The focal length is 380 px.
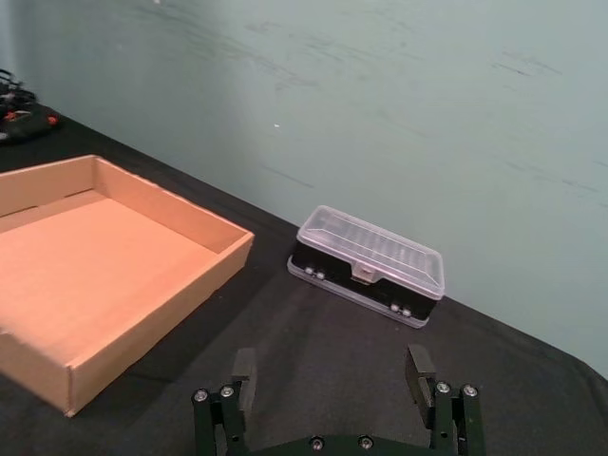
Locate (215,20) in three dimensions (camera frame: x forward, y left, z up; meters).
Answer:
(0.711, 0.169, 0.399)

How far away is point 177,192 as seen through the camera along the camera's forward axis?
1.539ft

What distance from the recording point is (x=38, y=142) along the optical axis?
1.529 ft

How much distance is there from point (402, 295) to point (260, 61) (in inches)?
21.26

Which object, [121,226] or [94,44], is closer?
[121,226]

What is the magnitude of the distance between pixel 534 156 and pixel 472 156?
0.299 ft

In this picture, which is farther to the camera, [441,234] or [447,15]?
[441,234]

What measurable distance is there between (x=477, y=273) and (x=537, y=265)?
0.098 meters

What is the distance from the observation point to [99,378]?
0.702 feet

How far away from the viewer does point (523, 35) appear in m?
0.546

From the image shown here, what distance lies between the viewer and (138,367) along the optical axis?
0.247 m

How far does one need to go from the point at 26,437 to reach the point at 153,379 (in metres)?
0.069

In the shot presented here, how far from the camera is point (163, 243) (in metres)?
0.369

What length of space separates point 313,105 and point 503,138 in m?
0.331

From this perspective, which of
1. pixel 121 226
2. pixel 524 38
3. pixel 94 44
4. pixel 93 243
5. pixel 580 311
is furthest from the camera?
pixel 94 44

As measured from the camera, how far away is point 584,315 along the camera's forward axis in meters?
0.651

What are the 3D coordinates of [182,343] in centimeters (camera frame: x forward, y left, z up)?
(27.6, 8.9, -8.5)

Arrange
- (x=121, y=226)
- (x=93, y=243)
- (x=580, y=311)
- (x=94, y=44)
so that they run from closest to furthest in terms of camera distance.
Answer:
(x=93, y=243) → (x=121, y=226) → (x=580, y=311) → (x=94, y=44)

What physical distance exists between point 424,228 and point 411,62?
293 mm

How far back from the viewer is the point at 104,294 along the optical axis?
290 mm

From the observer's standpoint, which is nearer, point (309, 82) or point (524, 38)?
point (524, 38)

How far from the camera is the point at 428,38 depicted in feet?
1.943

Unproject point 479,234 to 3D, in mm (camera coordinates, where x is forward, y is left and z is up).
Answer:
(669, -316, -10)
